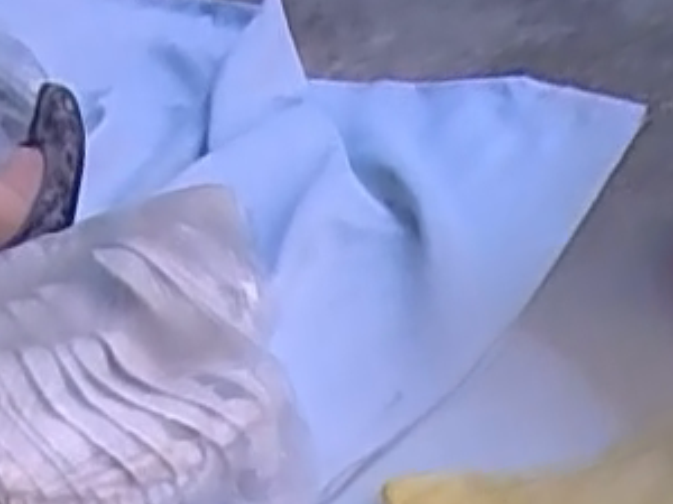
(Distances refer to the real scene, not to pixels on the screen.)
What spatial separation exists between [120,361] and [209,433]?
0.099 meters

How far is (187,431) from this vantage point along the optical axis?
106.7cm

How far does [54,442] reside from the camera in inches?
40.46

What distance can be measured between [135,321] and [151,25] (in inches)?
47.17

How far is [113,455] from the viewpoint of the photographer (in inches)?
40.97

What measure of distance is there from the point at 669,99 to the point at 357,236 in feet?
1.991

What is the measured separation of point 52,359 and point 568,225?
719 millimetres

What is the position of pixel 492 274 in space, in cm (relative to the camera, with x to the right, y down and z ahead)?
(17.4, 2.6, 148.8)

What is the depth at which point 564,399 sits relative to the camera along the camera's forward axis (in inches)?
49.97

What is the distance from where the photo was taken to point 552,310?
1.405m

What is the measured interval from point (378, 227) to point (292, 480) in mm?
504

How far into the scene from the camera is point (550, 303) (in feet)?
4.651

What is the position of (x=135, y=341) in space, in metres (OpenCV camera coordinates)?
(-0.173, 0.077, 1.117)

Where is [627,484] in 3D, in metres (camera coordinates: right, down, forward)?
(0.237, 0.191, 1.085)

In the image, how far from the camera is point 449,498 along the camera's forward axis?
1.102m

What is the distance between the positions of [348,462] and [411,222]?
455 mm

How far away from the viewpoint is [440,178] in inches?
64.26

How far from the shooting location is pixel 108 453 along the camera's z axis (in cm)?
103.9
